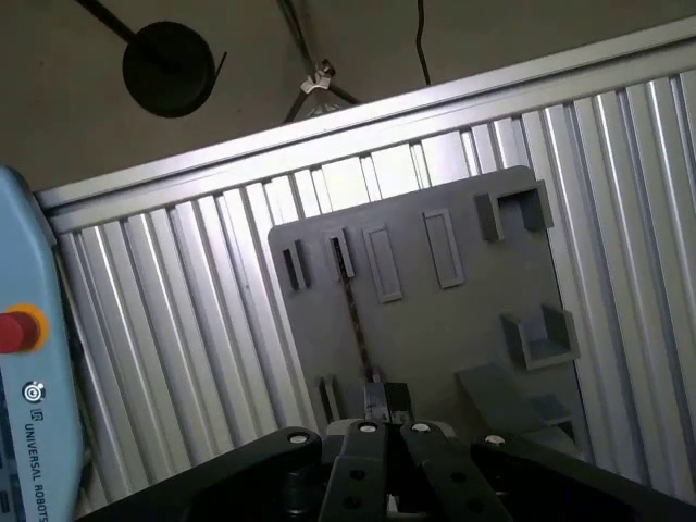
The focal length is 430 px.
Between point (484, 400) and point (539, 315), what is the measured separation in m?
0.096

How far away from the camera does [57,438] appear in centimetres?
32.1

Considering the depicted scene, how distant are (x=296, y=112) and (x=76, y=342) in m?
0.619

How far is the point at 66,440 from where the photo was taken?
0.321 m

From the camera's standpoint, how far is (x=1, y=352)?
297 mm

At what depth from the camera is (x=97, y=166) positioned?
3.799 ft

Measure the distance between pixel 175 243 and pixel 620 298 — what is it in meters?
0.352

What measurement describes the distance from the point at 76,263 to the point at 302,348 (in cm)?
19.4

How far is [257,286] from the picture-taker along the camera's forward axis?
1.115ft

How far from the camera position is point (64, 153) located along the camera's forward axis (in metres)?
1.157

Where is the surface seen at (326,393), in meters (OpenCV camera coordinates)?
(-0.016, 0.095, 0.320)

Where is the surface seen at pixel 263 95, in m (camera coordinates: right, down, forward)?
(-0.222, -0.444, 1.116)

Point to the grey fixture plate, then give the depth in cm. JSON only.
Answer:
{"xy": [457, 327], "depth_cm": 33.0}

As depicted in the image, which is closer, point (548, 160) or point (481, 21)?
point (548, 160)

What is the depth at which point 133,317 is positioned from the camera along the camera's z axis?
34.5 cm

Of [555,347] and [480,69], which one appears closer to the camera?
[555,347]

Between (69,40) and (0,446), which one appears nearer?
(0,446)

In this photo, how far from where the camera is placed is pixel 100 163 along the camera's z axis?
1156mm
